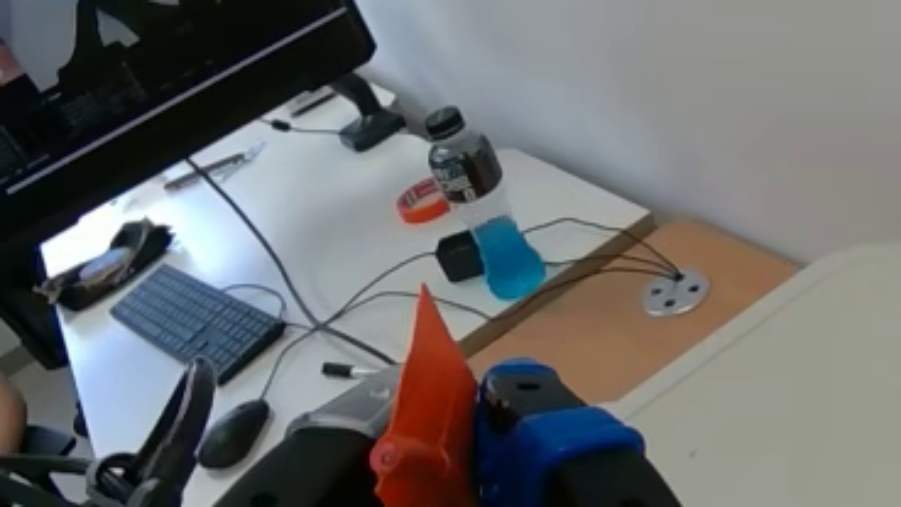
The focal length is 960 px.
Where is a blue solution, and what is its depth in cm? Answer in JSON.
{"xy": [515, 270], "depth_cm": 108.0}
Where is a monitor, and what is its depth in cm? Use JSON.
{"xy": [91, 30], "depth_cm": 121.8}
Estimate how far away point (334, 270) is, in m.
1.288
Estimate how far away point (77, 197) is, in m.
1.290
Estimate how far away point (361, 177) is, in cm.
150.3
